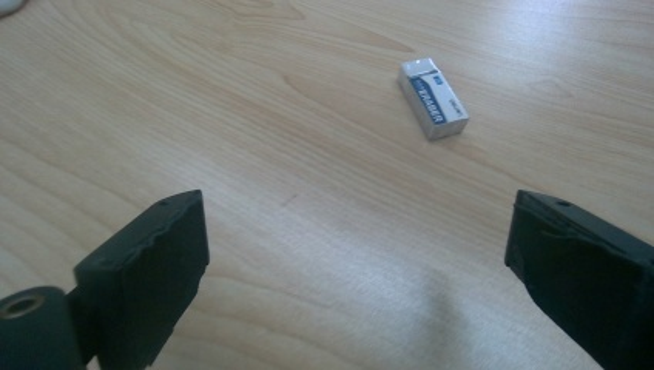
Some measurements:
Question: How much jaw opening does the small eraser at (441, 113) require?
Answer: 0.021 metres

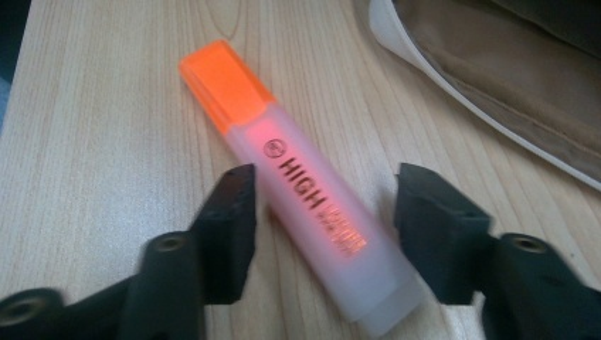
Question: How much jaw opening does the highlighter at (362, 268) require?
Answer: 0.024 metres

